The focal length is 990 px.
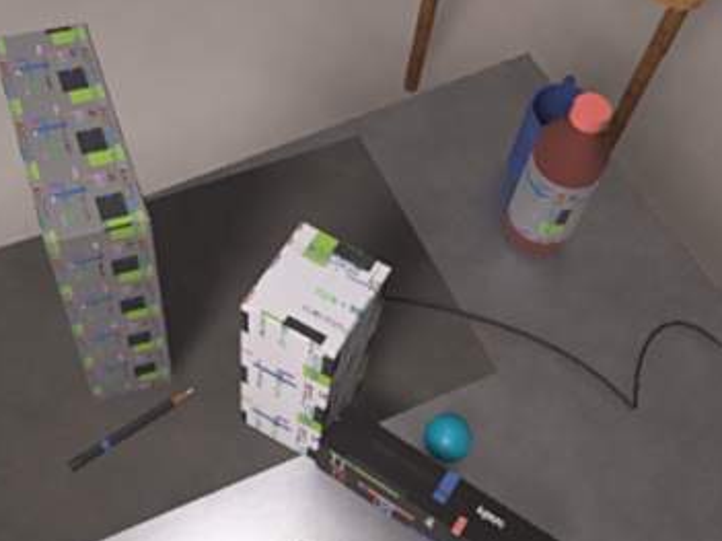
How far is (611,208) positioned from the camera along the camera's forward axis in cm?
94.4

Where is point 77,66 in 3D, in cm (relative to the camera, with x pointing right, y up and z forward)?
(-18.5, 13.3, 65.7)

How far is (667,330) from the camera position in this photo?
2.887 ft

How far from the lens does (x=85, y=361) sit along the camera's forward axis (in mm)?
724

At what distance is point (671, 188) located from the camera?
1.824m

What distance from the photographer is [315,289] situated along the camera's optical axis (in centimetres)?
64.0

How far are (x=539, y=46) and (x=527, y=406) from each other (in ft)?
4.257

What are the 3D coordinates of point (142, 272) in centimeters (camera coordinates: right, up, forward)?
(-14.2, -0.2, 65.1)

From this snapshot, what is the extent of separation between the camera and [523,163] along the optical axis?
0.921 metres

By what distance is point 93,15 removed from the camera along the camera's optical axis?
1.885 metres

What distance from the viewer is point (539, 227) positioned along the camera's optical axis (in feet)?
2.875

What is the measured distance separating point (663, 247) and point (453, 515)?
363mm

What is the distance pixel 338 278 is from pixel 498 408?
246 mm

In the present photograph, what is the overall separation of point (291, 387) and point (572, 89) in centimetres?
40.8
